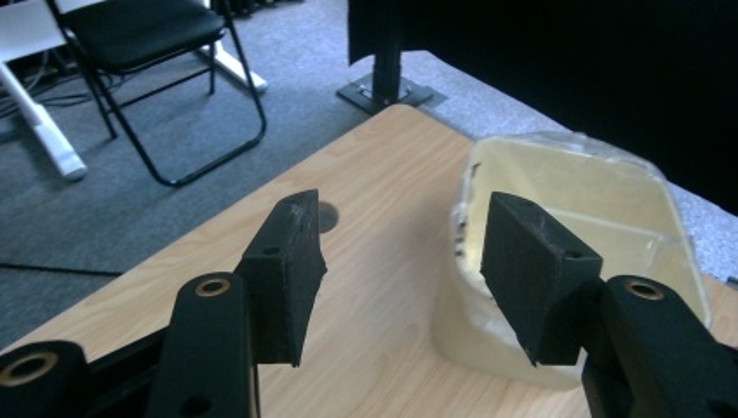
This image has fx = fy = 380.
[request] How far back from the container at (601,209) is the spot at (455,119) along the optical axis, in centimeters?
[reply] around 121.5 cm
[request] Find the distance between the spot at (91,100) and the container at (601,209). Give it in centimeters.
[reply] around 187.6 cm
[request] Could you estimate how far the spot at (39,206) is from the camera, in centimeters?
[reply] around 119.8 cm
